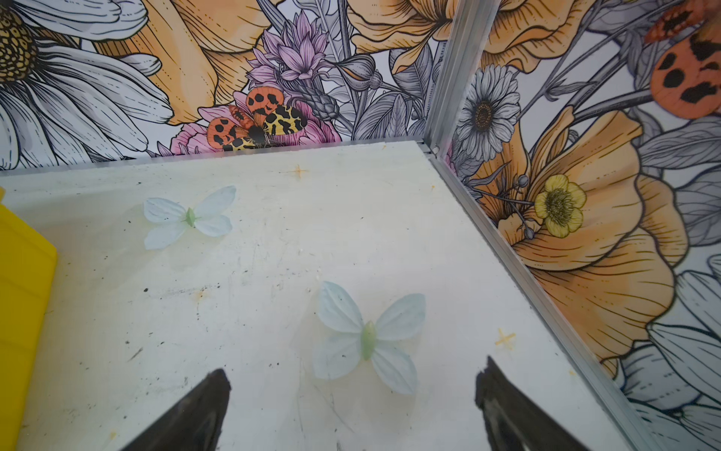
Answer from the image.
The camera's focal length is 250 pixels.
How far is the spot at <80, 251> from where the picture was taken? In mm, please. about 257 mm
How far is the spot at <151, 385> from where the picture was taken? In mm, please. about 189 mm
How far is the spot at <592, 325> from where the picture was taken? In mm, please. about 269 mm
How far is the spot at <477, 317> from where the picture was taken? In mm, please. about 240 mm
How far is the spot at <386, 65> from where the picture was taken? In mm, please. about 380 mm
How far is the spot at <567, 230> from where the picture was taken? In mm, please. about 281 mm
